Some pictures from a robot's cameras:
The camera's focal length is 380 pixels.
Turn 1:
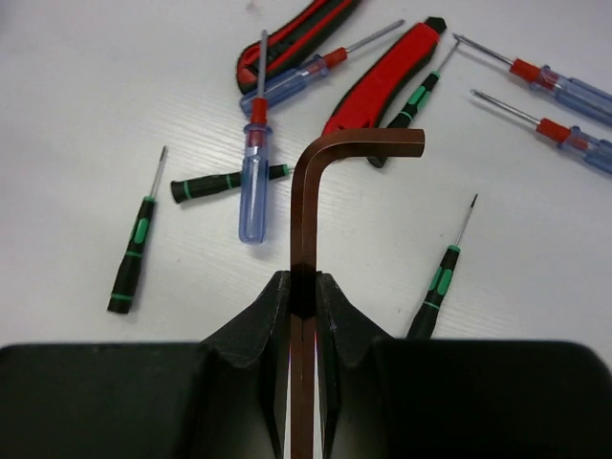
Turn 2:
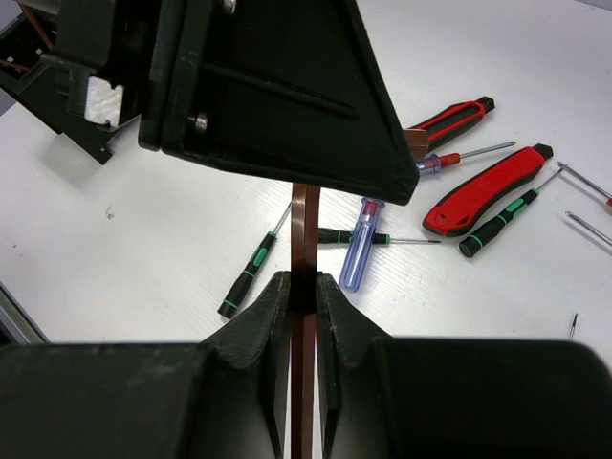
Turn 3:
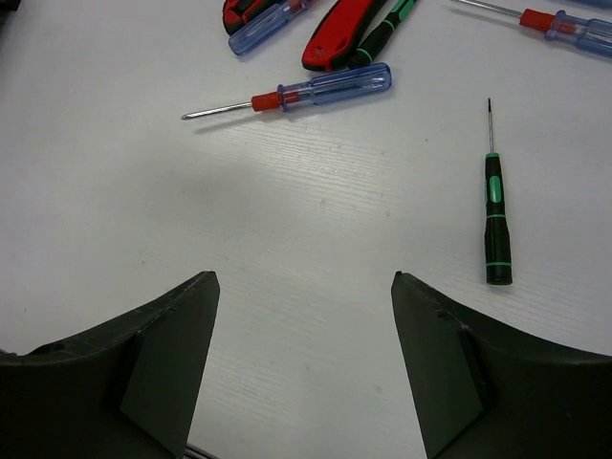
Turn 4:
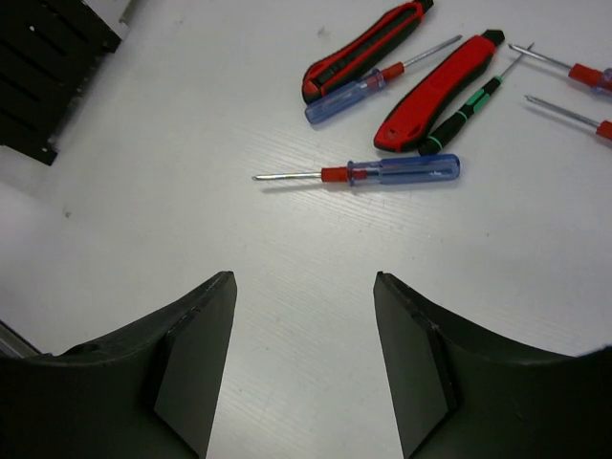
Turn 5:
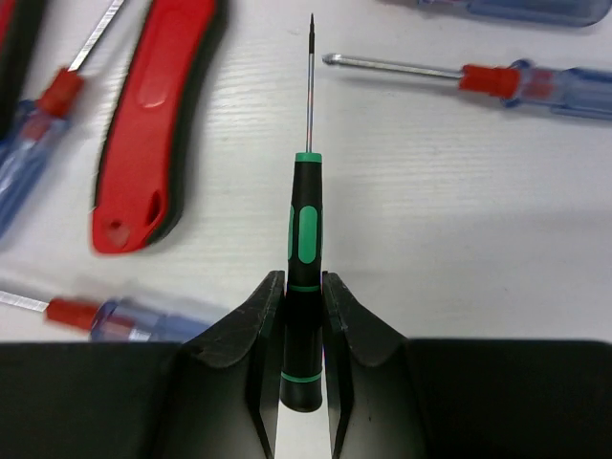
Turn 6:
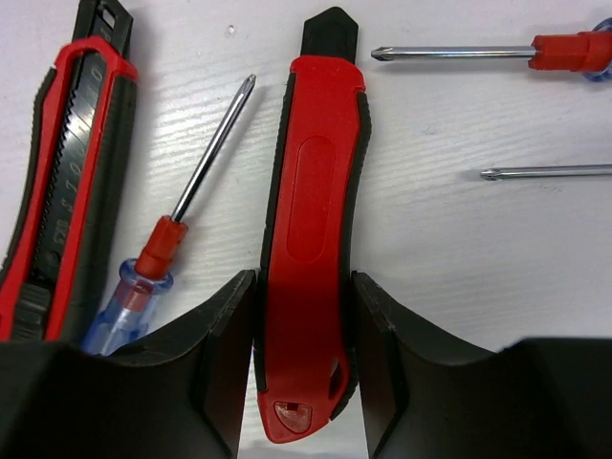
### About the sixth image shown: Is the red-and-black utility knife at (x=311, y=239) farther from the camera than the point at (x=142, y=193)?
no

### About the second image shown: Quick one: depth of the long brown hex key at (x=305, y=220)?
5.3 in

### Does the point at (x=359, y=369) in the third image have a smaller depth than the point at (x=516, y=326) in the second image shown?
yes

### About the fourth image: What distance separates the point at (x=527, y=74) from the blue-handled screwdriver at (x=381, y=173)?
6.3 in

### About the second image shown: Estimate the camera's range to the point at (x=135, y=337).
15.0 in

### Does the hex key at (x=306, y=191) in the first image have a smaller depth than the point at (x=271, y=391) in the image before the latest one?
no

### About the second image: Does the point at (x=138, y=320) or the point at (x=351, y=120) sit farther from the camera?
the point at (x=138, y=320)

